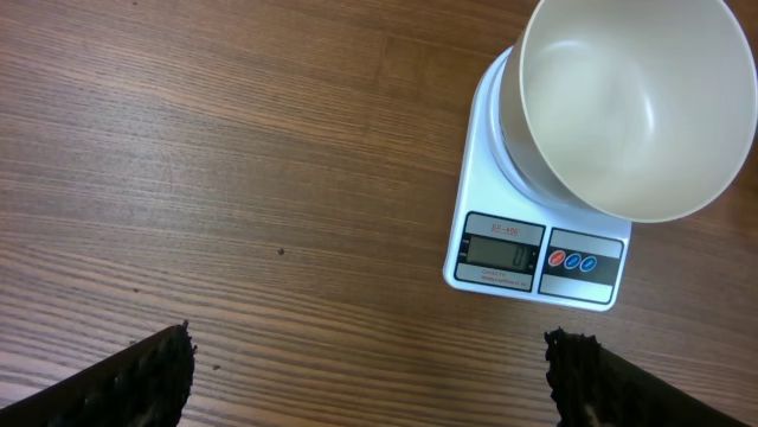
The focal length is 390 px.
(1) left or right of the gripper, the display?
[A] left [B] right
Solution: B
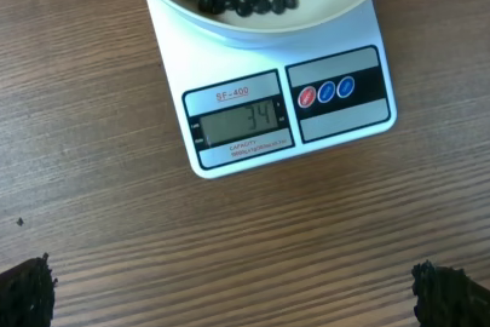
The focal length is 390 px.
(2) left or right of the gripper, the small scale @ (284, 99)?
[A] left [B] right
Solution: B
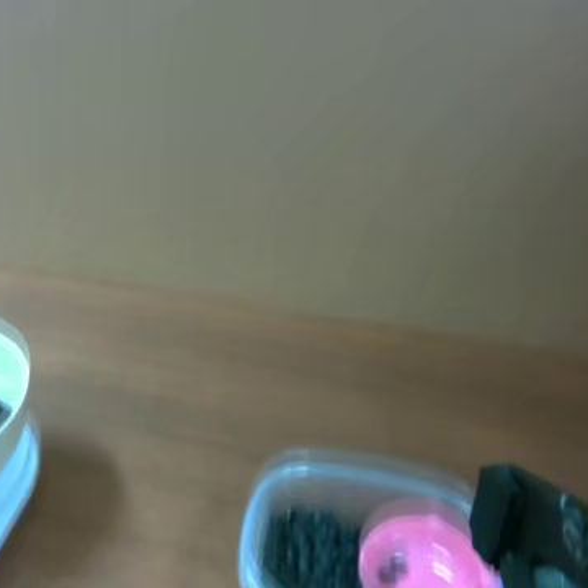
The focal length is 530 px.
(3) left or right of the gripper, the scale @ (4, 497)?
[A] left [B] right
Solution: A
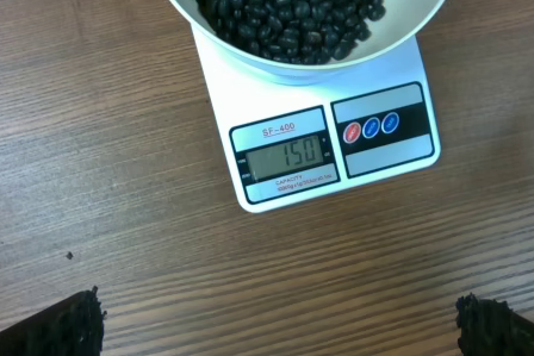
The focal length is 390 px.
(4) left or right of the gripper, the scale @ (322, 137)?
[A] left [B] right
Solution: B
